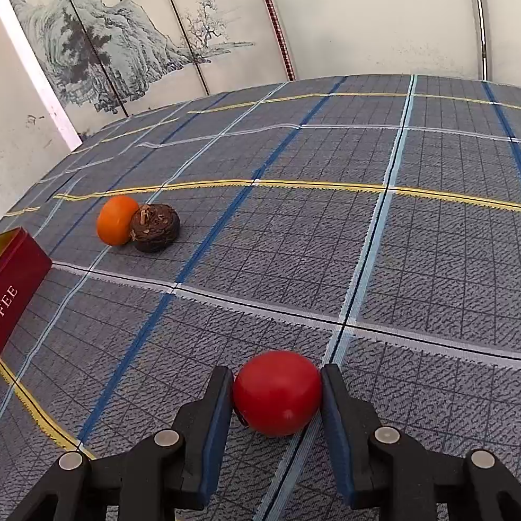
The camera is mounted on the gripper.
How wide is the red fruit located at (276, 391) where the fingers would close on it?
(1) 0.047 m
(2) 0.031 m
(2) 0.031 m
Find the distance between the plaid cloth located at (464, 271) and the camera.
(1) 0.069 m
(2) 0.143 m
(2) 0.143 m
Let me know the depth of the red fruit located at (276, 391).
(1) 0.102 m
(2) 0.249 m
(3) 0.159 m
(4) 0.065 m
(1) 0.102 m
